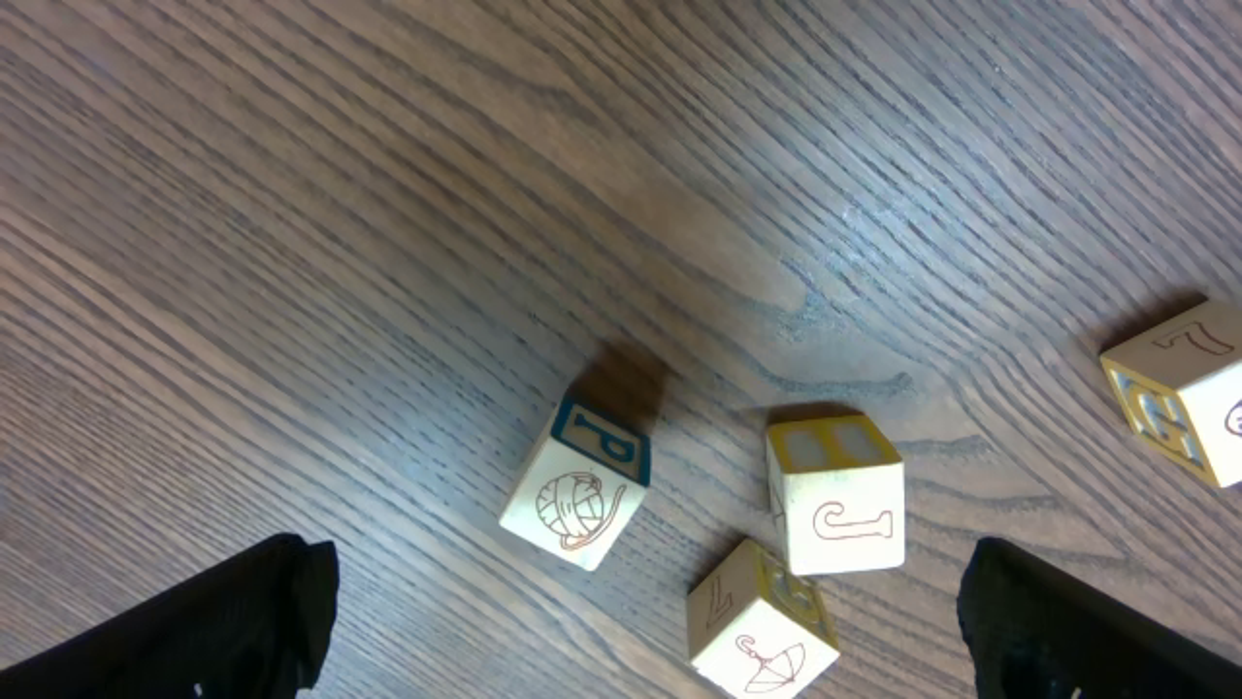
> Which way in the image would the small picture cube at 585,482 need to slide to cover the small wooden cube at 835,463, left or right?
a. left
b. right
b.
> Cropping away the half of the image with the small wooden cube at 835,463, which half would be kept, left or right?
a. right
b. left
b.
